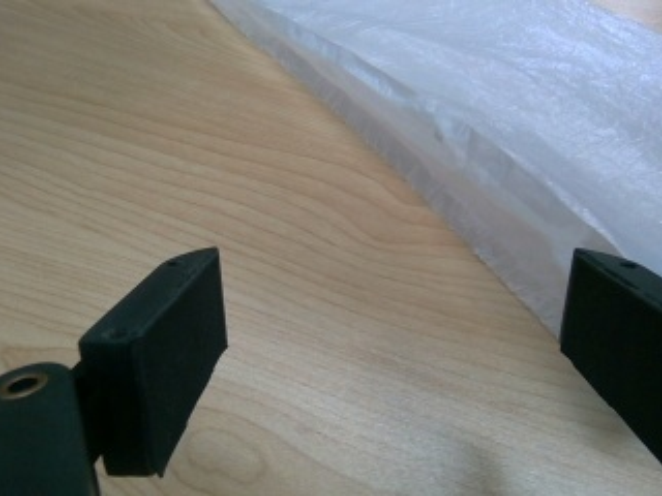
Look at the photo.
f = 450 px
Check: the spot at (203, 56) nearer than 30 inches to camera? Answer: yes
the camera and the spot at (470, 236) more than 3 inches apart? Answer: yes
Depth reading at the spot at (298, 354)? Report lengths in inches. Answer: approximately 6.0 inches
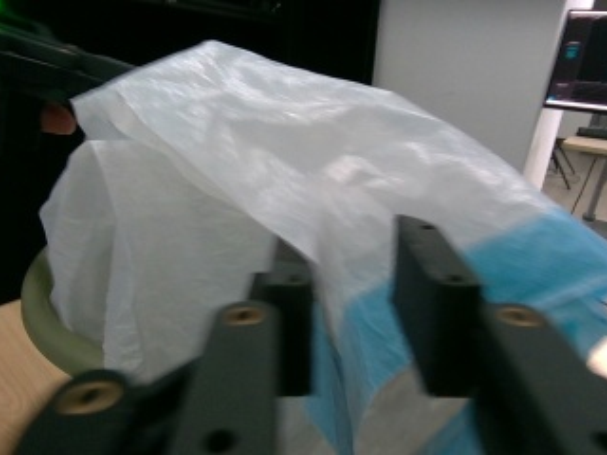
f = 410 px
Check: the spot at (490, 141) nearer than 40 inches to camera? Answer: no
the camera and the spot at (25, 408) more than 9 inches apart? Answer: yes
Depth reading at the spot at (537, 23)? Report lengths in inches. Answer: approximately 58.8 inches
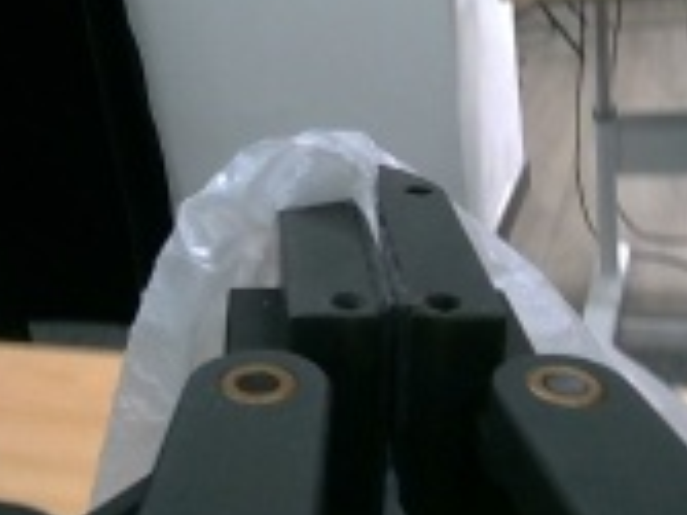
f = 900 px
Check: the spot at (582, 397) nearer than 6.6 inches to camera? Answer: yes
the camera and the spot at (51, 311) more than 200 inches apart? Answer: no
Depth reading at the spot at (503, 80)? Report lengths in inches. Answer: approximately 90.9 inches
